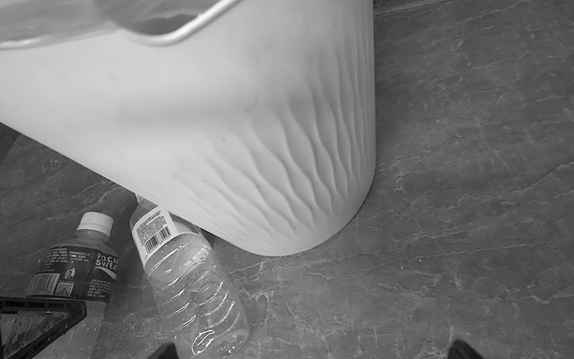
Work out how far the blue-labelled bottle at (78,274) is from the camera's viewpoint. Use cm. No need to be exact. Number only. 30
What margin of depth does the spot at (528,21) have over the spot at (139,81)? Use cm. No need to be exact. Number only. 24
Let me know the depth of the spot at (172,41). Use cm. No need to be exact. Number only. 10
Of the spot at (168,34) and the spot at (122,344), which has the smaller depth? spot at (168,34)
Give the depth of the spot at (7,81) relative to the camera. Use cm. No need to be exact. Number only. 10
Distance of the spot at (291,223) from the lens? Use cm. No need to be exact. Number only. 24
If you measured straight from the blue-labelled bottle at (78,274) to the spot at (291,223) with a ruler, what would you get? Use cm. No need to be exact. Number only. 23
